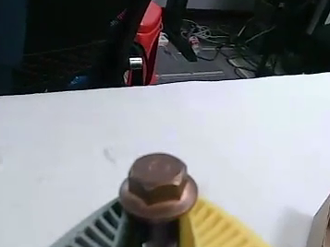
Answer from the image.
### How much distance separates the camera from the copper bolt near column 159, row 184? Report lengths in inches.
The depth is 4.4 in.

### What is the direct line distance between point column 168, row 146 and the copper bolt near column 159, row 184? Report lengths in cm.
I get 43.3 cm.

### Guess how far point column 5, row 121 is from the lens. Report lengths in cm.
That's 50.2 cm.

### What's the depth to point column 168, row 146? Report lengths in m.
Close to 0.545 m.

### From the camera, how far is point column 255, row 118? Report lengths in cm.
Maybe 65.6 cm.

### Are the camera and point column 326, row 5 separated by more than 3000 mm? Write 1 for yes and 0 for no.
0

